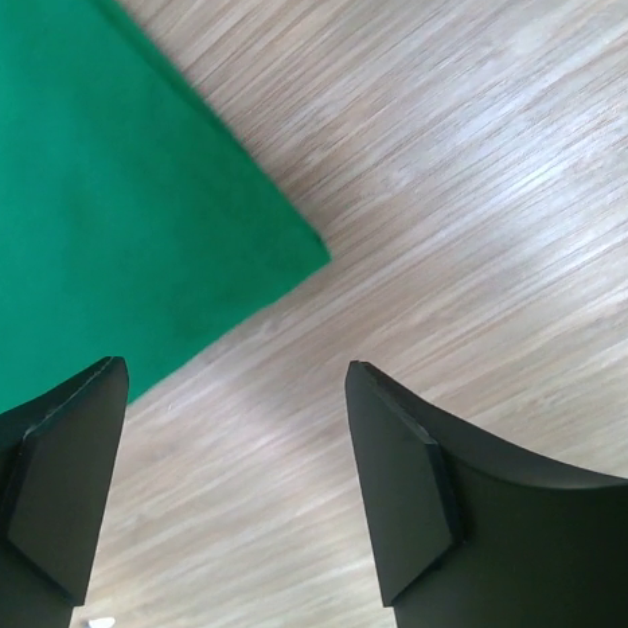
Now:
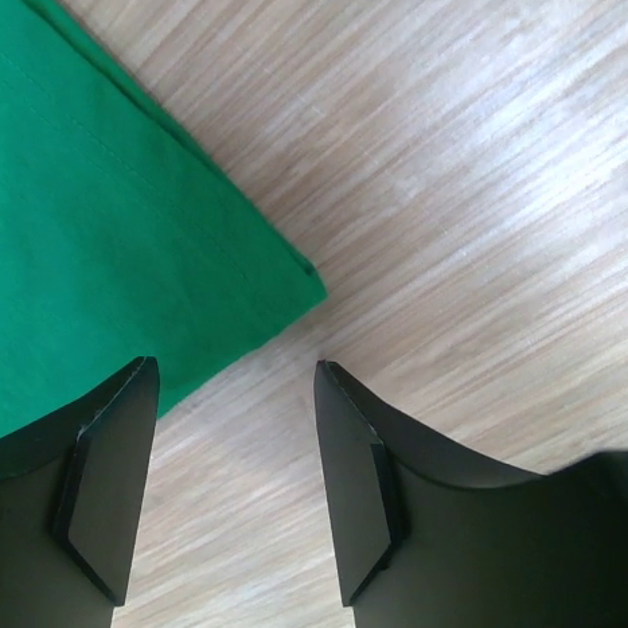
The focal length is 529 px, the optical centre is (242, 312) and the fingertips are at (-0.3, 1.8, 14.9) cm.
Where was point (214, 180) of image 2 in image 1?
[243, 162]
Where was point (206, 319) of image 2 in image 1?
[227, 281]
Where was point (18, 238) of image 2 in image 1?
[70, 203]
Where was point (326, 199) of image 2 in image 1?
[333, 184]
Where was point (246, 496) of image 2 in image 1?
[252, 444]
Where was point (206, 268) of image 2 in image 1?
[231, 237]
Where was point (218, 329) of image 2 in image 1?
[237, 291]
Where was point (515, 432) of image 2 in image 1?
[484, 390]
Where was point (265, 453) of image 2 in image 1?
[270, 405]
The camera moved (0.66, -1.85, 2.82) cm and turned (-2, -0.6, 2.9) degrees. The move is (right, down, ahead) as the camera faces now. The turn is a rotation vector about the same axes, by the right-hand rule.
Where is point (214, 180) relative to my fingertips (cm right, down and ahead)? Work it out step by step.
Match in image 1: (243, 162)
Lens distortion: small
With the camera's turn undone = (243, 162) rotated by (2, 0.6, -2.9) degrees = (240, 142)
Shift in y = 142 − 180 = -38 px
Pixels from centre = 142 − 312 = -170 px
Depth = (focal length × move down − pixels from centre × move ahead) ÷ shift = (529 × (-1.85) − (-170) × 2.82) ÷ (-38) = (-978.65 − (-479.4)) ÷ (-38) = -499.25 ÷ (-38) = 13.1 cm
Right of the camera = (x − centre x) × depth ÷ focal length = (214 − 242) × 13.1 ÷ 529 = -0.7 cm
Down from the camera = (y − centre y) × depth ÷ focal length = (180 − 312) × 13.1 ÷ 529 = -3.3 cm
From the fingertips = (right, down, depth) − fingertips = (-0.7, -3.3, 13.1) − (-0.3, 1.8, 14.9) = (-0.4, -5.1, -1.8) cm
Would the fingertips close on that exact spot? no
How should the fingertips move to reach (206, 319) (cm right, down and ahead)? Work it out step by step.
Match in image 1: (227, 281)
Lens distortion: small
With the camera's turn undone = (227, 281) rotated by (2, 0.6, -2.9) degrees = (230, 263)
Shift in y = 263 − 319 = -56 px
Pixels from centre = 263 − 312 = -49 px
Depth = (focal length × move down − pixels from centre × move ahead) ÷ shift = (529 × (-1.85) − (-49) × 2.82) ÷ (-56) = (-978.65 − (-138.18)) ÷ (-56) = -840.47 ÷ (-56) = 15.0 cm
Right of the camera = (x − centre x) × depth ÷ focal length = (206 − 242) × 15.0 ÷ 529 = -1.0 cm
Down from the camera = (y − centre y) × depth ÷ focal length = (319 − 312) × 15.0 ÷ 529 = 0.2 cm
From the fingertips = (right, down, depth) − fingertips = (-1.0, 0.2, 15.0) − (-0.3, 1.8, 14.9) = (-0.7, -1.6, 0.1) cm
Would the fingertips close on that exact spot? maybe
